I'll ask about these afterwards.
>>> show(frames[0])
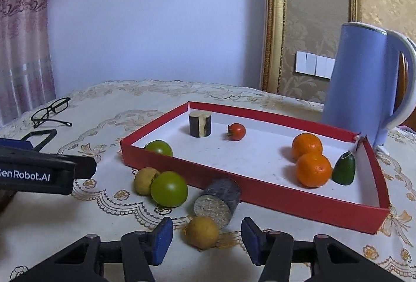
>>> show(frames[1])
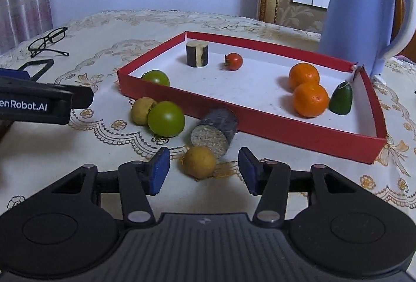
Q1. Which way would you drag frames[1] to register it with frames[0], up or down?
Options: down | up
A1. down

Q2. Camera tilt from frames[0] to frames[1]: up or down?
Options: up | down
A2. down

